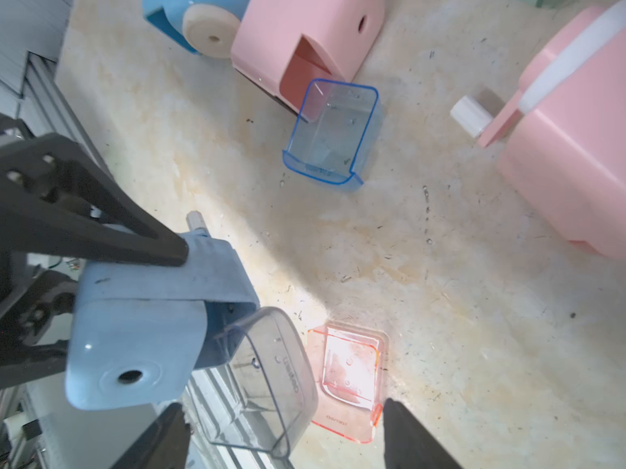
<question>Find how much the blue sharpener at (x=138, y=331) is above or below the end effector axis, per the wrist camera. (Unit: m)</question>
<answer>0.019m up</answer>
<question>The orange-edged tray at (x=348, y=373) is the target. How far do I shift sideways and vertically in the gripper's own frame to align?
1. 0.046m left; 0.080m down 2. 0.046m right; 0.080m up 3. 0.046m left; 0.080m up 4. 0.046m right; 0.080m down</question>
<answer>4</answer>
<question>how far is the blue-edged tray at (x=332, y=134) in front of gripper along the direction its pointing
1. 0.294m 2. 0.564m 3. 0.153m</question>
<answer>3</answer>
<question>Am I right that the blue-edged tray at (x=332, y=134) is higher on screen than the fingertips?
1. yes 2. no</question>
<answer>1</answer>
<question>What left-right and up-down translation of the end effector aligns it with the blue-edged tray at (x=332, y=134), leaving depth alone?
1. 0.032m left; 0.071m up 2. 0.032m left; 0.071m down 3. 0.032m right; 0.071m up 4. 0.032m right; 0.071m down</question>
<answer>3</answer>
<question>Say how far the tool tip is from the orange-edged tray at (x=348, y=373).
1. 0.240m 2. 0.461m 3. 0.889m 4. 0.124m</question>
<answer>4</answer>
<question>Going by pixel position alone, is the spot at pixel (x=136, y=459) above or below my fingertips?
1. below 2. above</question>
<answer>1</answer>
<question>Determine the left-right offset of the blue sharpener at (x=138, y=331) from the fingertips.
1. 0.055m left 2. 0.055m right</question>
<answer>1</answer>
